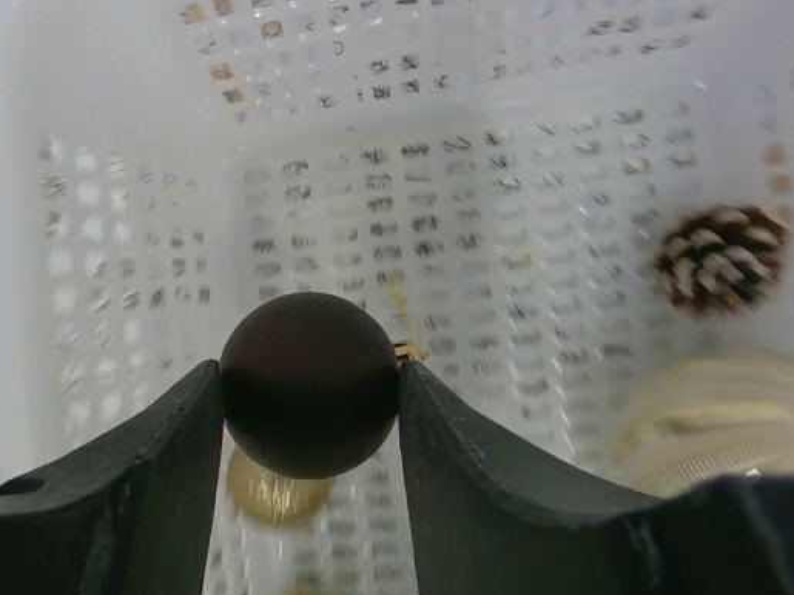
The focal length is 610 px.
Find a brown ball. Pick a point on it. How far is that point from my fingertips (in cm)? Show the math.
Where the fingertips would meet: pixel (307, 379), depth ≈ 14.9 cm
Brown ball: pixel (310, 364), depth ≈ 13.6 cm
Forward = object depth - fingertip depth = 13.6 - 14.9 = -1.3 cm
Right of the fingertips ≈ 0.1 cm
Down from the fingertips ≈ -0.5 cm
Total distance = √(forward² + right² + down²) = √((-1.3)² + 0.1² + (-0.5)²) = 1.4 cm
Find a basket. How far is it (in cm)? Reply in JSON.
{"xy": [460, 124], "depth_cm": 23.7}
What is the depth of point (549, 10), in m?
0.20
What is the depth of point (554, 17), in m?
0.20
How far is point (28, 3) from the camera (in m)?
0.15
